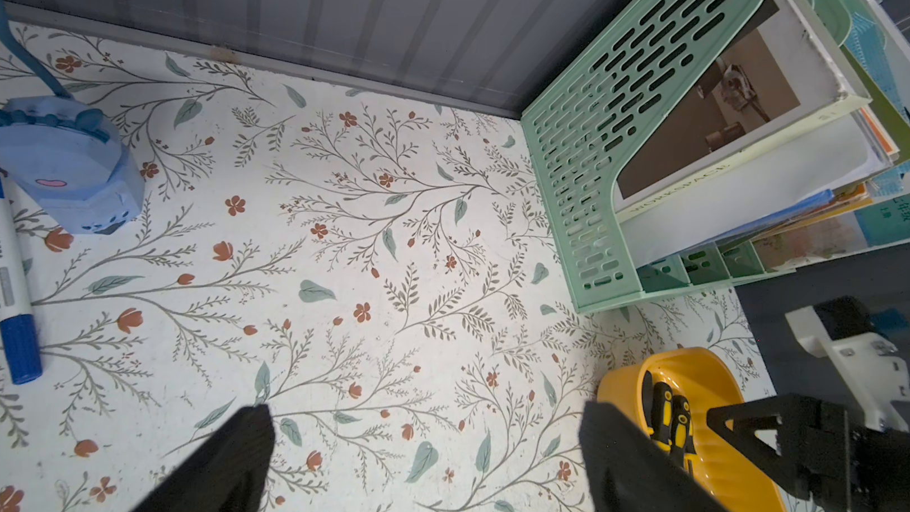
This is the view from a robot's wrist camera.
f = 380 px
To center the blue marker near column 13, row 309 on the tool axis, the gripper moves 25.2 cm left and 6.9 cm down.
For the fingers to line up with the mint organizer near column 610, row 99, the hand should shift 19.8 cm right.
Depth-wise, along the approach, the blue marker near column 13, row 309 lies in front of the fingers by 12.0 cm.
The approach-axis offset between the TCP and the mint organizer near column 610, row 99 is 33.6 cm.
